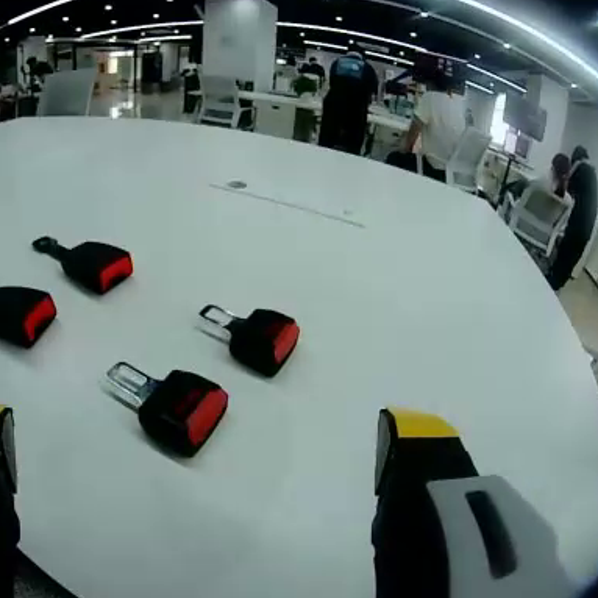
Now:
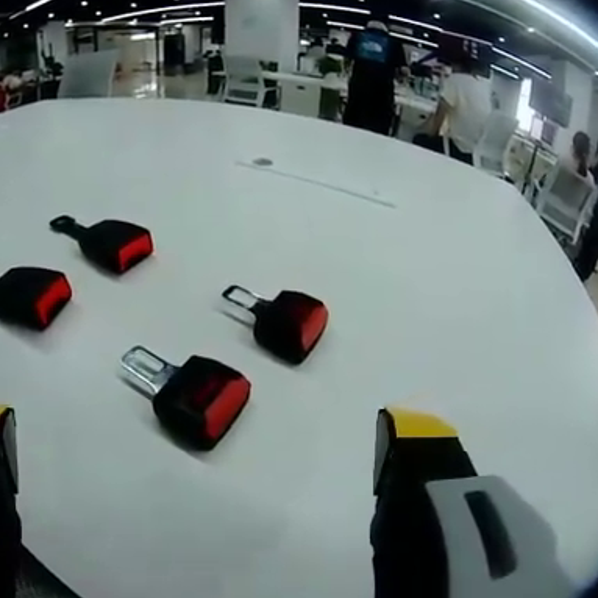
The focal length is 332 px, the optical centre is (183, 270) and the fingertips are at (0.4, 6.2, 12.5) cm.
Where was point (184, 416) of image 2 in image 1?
[167, 425]
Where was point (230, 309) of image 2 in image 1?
[206, 327]
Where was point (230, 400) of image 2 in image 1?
[209, 410]
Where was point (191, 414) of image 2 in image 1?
[174, 423]
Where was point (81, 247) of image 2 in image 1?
[64, 267]
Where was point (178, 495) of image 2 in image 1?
[165, 499]
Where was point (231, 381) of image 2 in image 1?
[210, 393]
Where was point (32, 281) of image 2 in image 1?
[18, 301]
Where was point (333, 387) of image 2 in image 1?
[308, 398]
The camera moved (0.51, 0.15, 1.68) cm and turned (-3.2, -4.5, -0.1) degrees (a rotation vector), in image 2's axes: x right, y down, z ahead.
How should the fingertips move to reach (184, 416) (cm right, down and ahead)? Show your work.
Same point in image 1: (167, 425)
Lens distortion: too large to triangulate
Estimated depth ≈ 18.3 cm
Right of the camera ≈ 0.1 cm
Down from the camera ≈ 8.6 cm
From the fingertips = (right, down, depth) - fingertips = (0.1, 8.6, 18.3) - (0.4, 6.2, 12.5) = (-0.3, 2.4, 5.8) cm
Between the fingers? no
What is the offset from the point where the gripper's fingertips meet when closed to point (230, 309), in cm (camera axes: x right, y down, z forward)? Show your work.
Same point in image 1: (206, 327)
Lens distortion: small
Without the rotation = (206, 327) rotated by (3.2, 4.5, 0.1) degrees = (232, 309)
Disparity in x = 232 - 230 = 2 px, too small to triangulate
Estimated depth ≈ 29.2 cm
Right of the camera = (x - centre x) * depth / focal length = (230 - 183) * 29.2 / 332 = 4.1 cm
Down from the camera = (y - centre y) * depth / focal length = (309 - 270) * 29.2 / 332 = 3.4 cm
From the fingertips = (right, down, depth) - fingertips = (4.1, 3.4, 29.2) - (0.4, 6.2, 12.5) = (3.7, -2.8, 16.7) cm
Between the fingers? no
